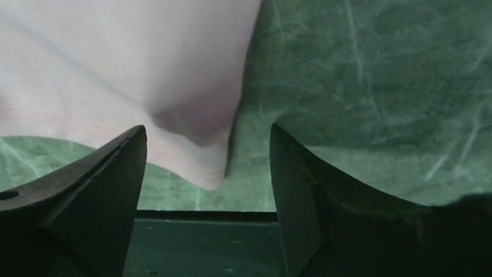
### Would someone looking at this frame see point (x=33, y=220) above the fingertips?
No.

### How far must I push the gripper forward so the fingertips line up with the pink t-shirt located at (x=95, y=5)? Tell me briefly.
0.8 inches.

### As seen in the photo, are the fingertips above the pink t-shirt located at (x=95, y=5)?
No.

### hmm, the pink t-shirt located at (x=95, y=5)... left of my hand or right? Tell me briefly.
Should be left.

